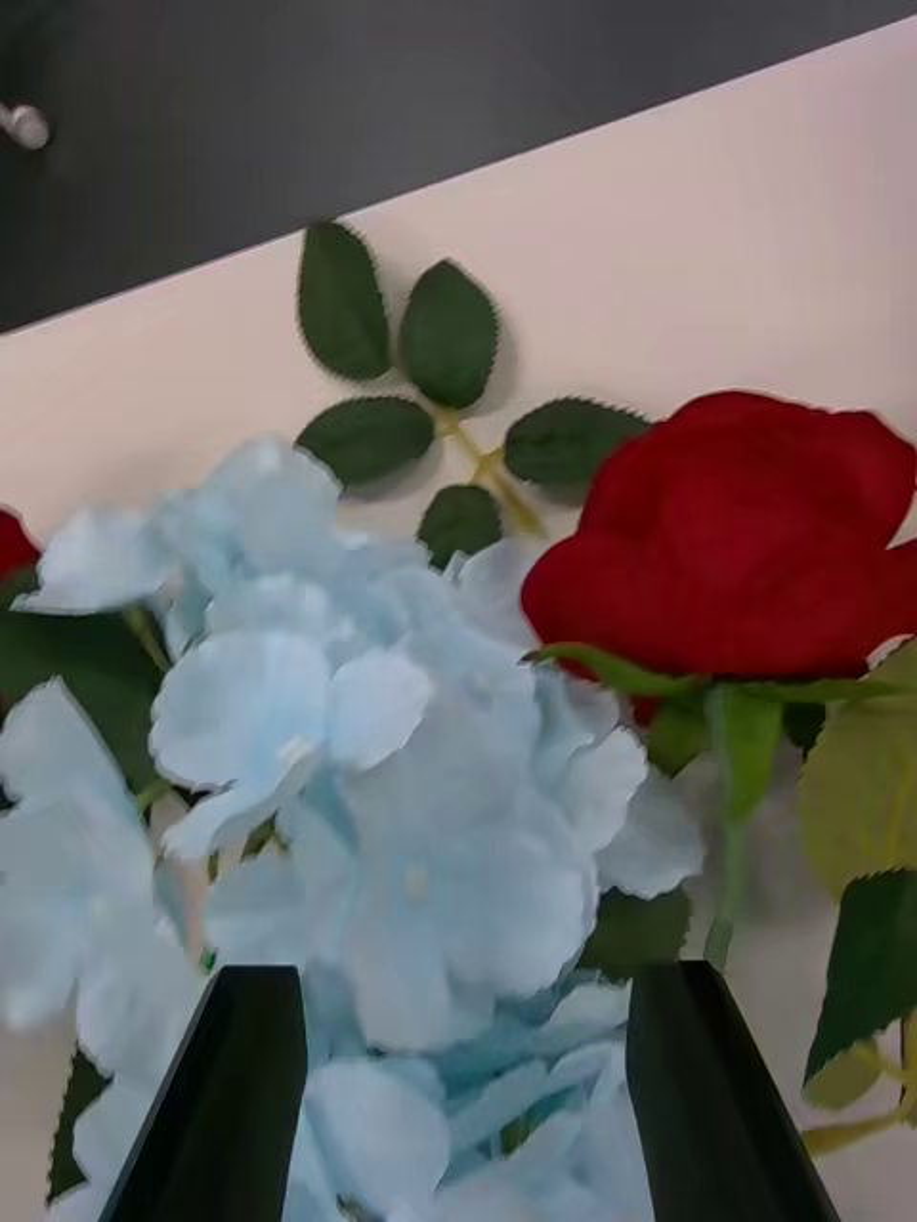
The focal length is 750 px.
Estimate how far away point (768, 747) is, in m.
0.157
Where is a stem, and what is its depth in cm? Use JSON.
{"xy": [717, 944], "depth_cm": 18.1}
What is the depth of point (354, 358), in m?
0.254
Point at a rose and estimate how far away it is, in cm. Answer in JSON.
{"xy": [726, 531], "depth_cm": 14.9}
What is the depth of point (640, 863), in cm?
15.5
